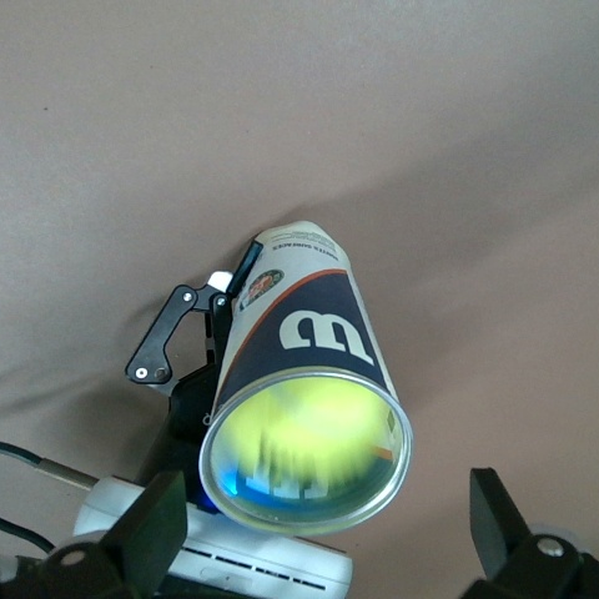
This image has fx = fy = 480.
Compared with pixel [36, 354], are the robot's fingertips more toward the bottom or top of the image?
The robot's fingertips are closer to the bottom edge than pixel [36, 354].

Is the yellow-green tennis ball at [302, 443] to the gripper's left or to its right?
From what I can see, left.

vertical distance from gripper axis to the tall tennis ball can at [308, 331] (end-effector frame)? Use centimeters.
Move 5 cm up.

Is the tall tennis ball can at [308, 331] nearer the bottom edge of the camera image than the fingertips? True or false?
False.

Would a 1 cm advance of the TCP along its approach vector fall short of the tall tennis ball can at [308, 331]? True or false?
true

